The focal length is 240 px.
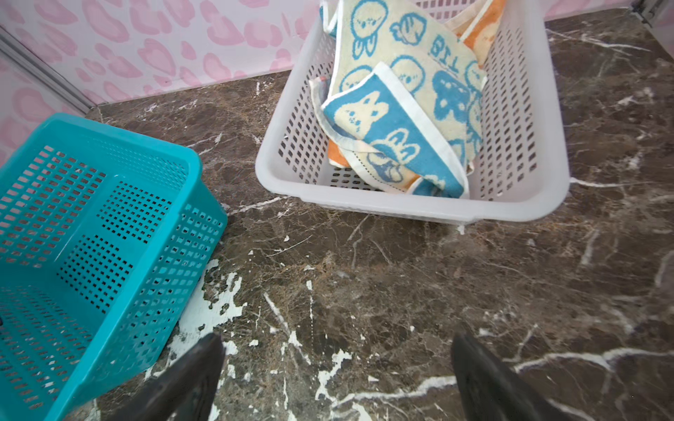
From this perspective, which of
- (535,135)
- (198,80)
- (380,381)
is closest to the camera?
(535,135)

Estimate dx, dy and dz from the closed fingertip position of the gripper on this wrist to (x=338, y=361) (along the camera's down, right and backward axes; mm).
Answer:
(96, 3, -151)

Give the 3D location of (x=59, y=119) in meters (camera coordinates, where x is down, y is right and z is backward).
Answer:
(-0.124, -0.397, -0.339)

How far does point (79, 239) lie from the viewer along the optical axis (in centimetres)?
39.7

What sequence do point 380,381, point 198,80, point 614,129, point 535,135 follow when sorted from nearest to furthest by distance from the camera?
1. point 535,135
2. point 380,381
3. point 614,129
4. point 198,80

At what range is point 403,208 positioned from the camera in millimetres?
190

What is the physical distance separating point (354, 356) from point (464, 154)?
0.750 ft

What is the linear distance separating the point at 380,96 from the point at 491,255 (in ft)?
0.686

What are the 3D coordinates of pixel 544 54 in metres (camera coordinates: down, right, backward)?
(-0.138, 0.196, -0.221)

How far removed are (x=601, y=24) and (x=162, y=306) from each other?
701 mm

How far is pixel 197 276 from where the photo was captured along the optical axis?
0.308 m

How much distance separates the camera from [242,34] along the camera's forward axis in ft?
1.538

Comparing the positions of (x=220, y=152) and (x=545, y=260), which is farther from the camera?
(x=220, y=152)

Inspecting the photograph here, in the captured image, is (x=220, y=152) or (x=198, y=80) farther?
(x=198, y=80)

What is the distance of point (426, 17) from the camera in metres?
0.297

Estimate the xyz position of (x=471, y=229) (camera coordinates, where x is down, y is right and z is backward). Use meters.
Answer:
(0.020, 0.156, -0.273)

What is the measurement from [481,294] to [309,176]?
0.234m

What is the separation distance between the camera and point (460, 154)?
0.248m

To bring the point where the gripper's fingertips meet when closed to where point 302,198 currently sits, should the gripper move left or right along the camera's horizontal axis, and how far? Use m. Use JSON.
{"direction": "left", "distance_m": 0.030}

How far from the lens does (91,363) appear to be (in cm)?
18.4

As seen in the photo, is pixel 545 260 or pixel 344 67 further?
pixel 344 67

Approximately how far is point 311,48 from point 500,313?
0.366m

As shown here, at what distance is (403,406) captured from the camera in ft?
0.717

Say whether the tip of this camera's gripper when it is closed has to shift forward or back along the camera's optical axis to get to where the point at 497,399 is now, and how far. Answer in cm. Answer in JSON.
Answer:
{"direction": "back", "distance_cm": 2.9}

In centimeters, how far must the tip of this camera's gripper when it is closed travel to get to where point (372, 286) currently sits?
18.3

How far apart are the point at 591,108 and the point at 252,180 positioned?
0.475m

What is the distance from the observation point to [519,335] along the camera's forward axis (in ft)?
0.729
